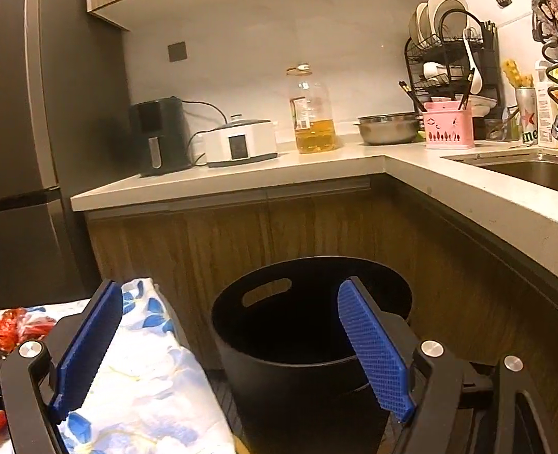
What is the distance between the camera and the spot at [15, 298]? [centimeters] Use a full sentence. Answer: The camera sees the spot at [15, 298] at a depth of 89.8 centimeters.
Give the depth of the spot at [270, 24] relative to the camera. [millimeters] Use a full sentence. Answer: In camera coordinates, the spot at [270, 24] has a depth of 1223 millimeters.
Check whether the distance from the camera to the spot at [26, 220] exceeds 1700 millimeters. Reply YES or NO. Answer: NO
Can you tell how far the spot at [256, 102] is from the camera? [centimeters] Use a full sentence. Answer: The spot at [256, 102] appears at a camera distance of 132.3 centimeters.
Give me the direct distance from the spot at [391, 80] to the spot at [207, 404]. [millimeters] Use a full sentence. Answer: In the real scene, the spot at [391, 80] and the spot at [207, 404] are separated by 1418 millimeters, point to point.
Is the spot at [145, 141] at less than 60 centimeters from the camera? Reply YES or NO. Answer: NO
